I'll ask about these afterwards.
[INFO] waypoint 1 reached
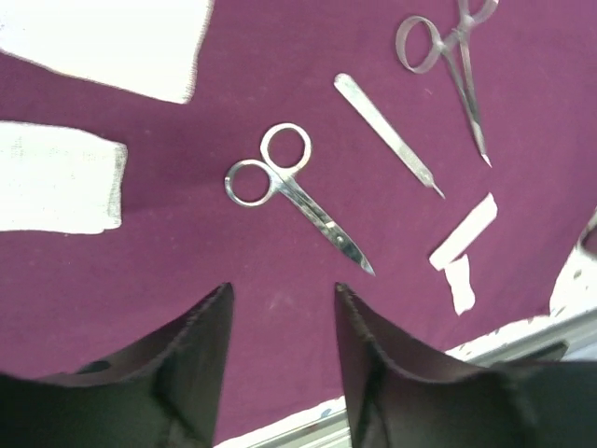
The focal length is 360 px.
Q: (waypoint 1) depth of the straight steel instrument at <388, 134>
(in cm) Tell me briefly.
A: 21.3 centimeters, roughly.
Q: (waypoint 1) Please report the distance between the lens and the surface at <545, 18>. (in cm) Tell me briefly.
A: It's 21.6 centimeters away.
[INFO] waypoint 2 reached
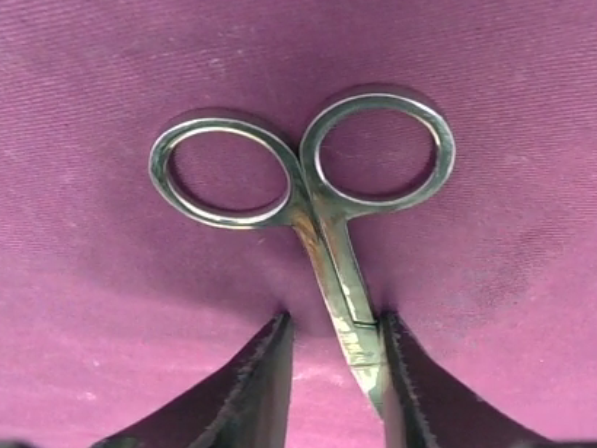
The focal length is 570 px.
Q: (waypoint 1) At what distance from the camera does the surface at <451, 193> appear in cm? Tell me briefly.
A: Looks like 26.3 centimeters.
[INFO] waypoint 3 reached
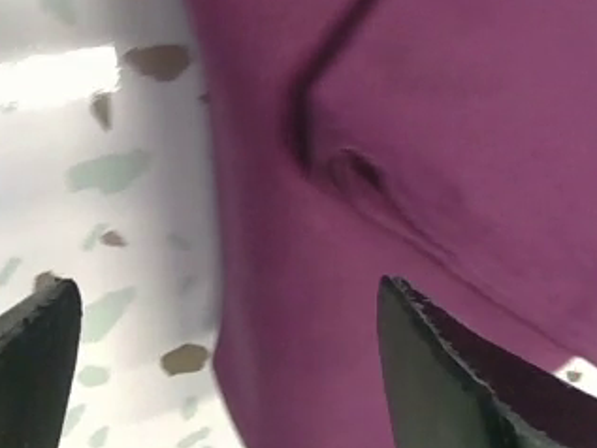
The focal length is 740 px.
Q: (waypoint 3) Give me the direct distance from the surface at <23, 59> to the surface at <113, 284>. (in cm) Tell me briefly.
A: Looks like 8.2 centimeters.
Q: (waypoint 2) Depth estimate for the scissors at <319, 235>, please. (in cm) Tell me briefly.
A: Approximately 11.2 centimeters.
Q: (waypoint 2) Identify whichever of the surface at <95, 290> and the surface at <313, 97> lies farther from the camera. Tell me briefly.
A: Probably the surface at <95, 290>.
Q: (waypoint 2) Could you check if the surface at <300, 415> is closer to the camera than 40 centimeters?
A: Yes
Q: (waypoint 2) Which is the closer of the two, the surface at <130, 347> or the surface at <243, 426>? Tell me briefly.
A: I'd say the surface at <243, 426>.
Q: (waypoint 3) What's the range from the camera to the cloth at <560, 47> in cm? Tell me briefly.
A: I'd estimate 21.5 centimeters.
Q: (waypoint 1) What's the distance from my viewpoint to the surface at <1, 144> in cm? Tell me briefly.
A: Estimated at 13.8 centimeters.
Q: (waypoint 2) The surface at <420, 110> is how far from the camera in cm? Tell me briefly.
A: It's about 8.6 centimeters away.
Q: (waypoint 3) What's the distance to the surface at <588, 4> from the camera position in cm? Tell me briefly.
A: About 21.3 centimeters from the camera.
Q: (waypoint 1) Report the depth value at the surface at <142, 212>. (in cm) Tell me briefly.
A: That's 17.5 centimeters.
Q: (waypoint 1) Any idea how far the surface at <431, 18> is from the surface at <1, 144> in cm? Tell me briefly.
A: It's about 20.3 centimeters.
